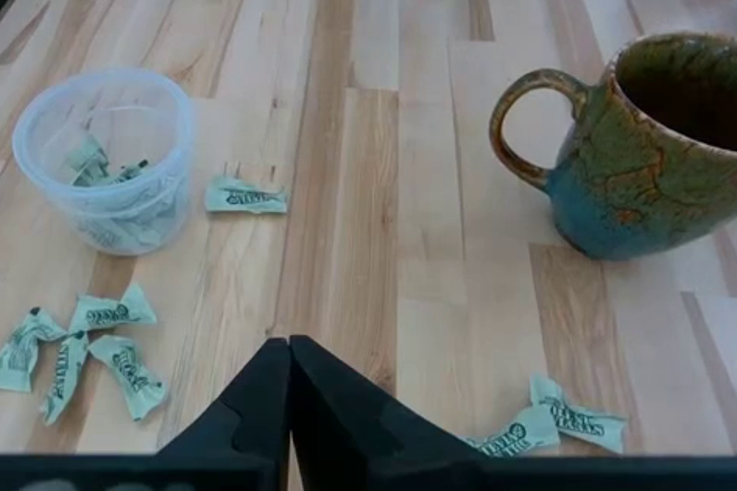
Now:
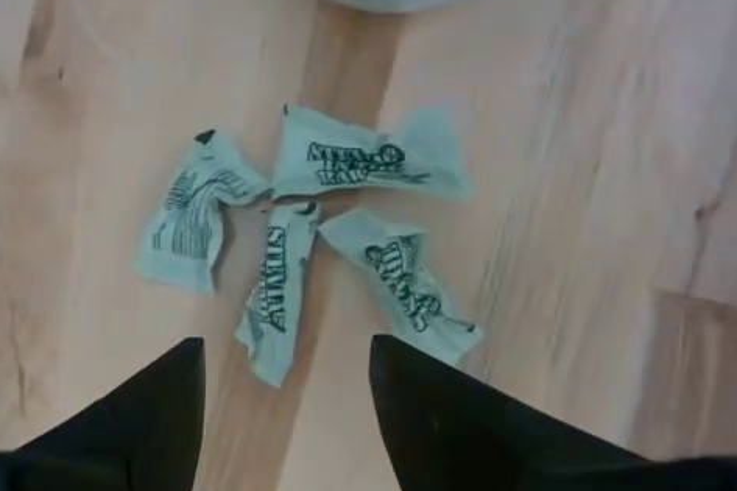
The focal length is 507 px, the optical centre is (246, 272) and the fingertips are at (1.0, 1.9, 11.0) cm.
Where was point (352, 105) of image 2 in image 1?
[111, 293]
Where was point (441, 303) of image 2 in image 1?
[148, 378]
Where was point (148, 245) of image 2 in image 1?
out of view
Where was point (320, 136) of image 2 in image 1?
[92, 307]
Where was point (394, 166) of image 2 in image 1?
[125, 315]
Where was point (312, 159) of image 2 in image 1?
[88, 317]
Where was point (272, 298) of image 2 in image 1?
[58, 380]
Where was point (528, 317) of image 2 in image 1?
[195, 385]
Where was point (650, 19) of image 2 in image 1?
[237, 258]
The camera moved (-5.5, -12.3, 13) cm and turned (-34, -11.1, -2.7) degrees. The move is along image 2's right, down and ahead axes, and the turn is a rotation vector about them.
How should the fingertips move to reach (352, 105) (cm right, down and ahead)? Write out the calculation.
Same point in image 1: (111, 293)
Lens distortion: small
With the camera's turn undone = (111, 293) rotated by (34, 11.1, 2.7) degrees = (208, -41)
Shift in y = -41 - 105 = -146 px
Pixels from centre = -41 - 272 = -313 px
Depth = (focal length * move down - pixels from centre * move ahead) / shift = (507 * (-12.3) - (-313) * 13) / (-146) = (-6236.1 - (-4069)) / (-146) = -2167.1 / (-146) = 14.8 cm
Right of the camera = (x - centre x) * depth / focal length = (352 - 246) * 14.8 / 507 = 3.1 cm
Down from the camera = (y - centre y) * depth / focal length = (105 - 272) * 14.8 / 507 = -4.9 cm
From the fingertips = (right, down, depth) - fingertips = (3.1, -4.9, 14.8) - (1.0, 1.9, 11.0) = (2.1, -6.8, 3.8) cm
Between the fingers? no
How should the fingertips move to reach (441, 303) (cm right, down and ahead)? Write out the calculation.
Same point in image 1: (148, 378)
Lens distortion: small
With the camera's turn undone = (148, 378) rotated by (34, 11.1, 2.7) degrees = (250, 63)
Shift in y = 63 - 303 = -240 px
Pixels from centre = 63 - 272 = -209 px
Depth = (focal length * move down - pixels from centre * move ahead) / shift = (507 * (-12.3) - (-209) * 13) / (-240) = (-6236.1 - (-2717)) / (-240) = -3519.1 / (-240) = 14.7 cm
Right of the camera = (x - centre x) * depth / focal length = (441 - 246) * 14.7 / 507 = 5.7 cm
Down from the camera = (y - centre y) * depth / focal length = (303 - 272) * 14.7 / 507 = 0.9 cm
From the fingertips = (right, down, depth) - fingertips = (5.7, 0.9, 14.7) - (1.0, 1.9, 11.0) = (4.7, -1.0, 3.7) cm
Between the fingers? no
